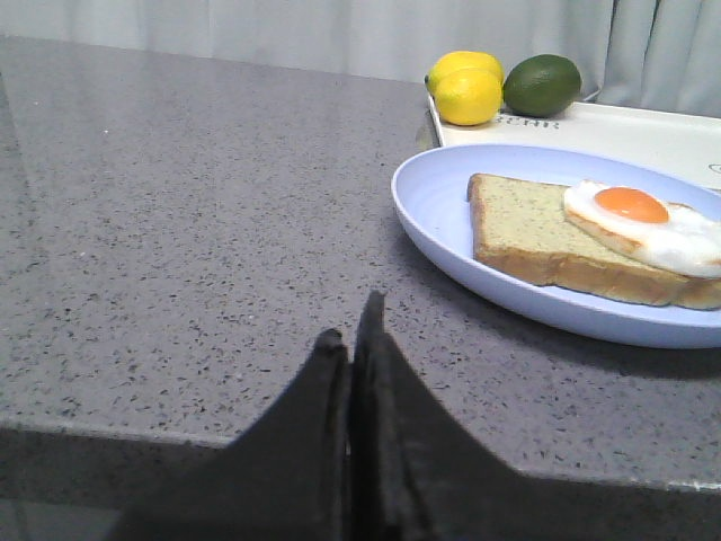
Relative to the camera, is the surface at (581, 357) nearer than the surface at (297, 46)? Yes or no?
yes
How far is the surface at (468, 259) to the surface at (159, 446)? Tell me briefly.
14.3 cm or so.
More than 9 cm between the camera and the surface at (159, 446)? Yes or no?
yes
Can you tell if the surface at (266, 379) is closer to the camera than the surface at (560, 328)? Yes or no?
yes
